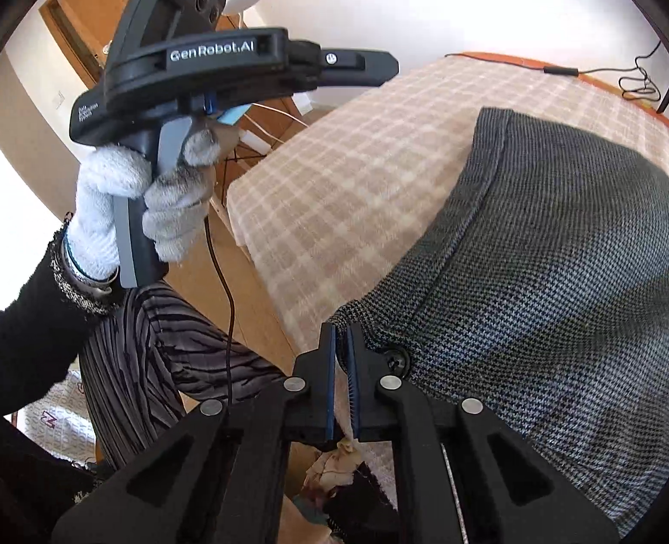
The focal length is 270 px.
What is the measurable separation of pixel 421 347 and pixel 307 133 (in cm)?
38.4

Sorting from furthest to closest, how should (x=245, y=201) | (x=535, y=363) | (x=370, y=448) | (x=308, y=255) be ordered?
(x=245, y=201) > (x=308, y=255) > (x=370, y=448) > (x=535, y=363)

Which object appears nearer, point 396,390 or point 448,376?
point 396,390

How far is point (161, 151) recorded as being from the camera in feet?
0.37

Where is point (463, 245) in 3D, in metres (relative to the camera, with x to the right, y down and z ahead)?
(0.075, -0.015, 0.140)

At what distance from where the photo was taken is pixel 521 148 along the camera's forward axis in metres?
0.15

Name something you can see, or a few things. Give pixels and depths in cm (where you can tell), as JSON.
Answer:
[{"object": "pants", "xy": [548, 259], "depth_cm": 10.6}, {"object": "waistband button", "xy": [396, 360]}]

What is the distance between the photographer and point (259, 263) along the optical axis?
0.24 metres

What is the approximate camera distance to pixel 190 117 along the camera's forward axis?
10.9 cm

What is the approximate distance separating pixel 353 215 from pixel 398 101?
0.25 m

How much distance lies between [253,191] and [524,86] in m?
0.43

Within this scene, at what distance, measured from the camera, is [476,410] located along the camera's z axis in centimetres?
6.4

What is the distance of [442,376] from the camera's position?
111 millimetres

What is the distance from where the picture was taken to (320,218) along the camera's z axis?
0.24 m

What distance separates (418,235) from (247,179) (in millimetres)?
305

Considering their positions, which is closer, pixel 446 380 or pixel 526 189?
pixel 446 380

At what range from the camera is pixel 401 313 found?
130mm

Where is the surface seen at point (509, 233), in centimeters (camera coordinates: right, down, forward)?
(10.1, -2.2, 12.9)
